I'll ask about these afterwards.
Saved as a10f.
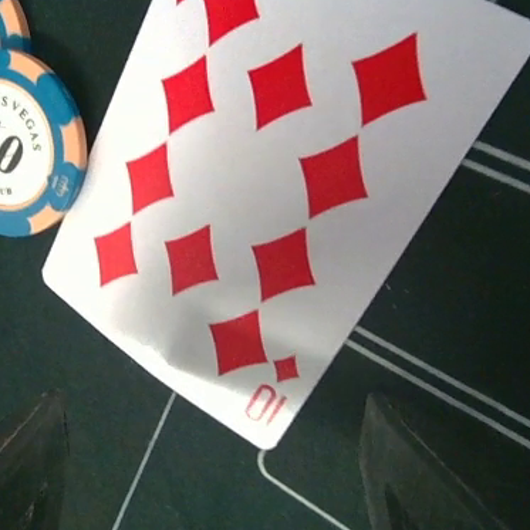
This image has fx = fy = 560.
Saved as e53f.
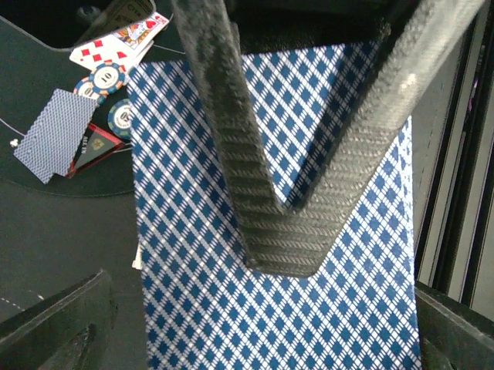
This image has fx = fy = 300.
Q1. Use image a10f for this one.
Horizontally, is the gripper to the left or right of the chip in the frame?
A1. right

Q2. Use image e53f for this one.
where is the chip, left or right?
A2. left

